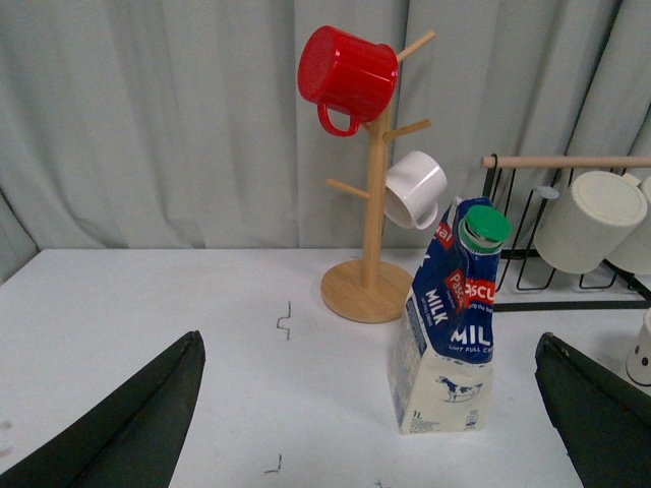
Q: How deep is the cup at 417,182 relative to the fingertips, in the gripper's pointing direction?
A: 36.5 centimeters.
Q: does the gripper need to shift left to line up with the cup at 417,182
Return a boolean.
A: False
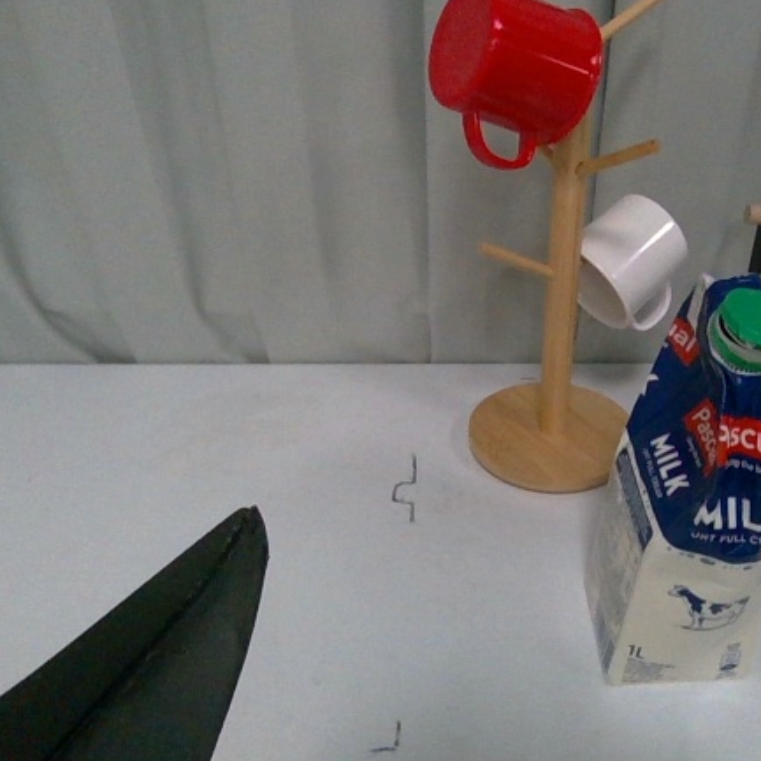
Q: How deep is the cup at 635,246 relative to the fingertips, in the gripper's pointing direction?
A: 36.5 centimeters.
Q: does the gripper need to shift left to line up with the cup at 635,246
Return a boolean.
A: False
